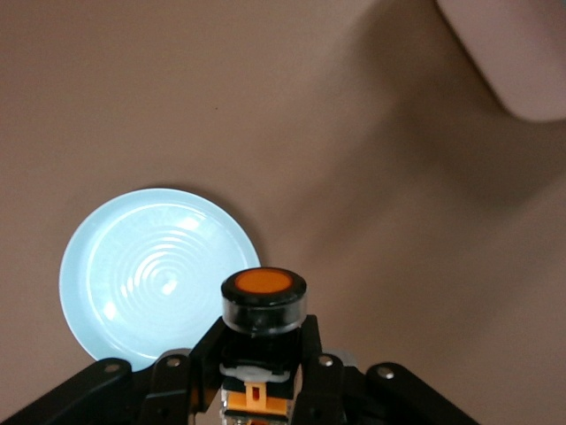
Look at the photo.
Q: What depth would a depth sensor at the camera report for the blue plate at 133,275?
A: About 322 millimeters.
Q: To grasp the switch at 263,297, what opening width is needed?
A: About 29 millimeters, judging by the image.
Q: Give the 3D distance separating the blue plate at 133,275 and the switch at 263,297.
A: They're about 246 millimeters apart.
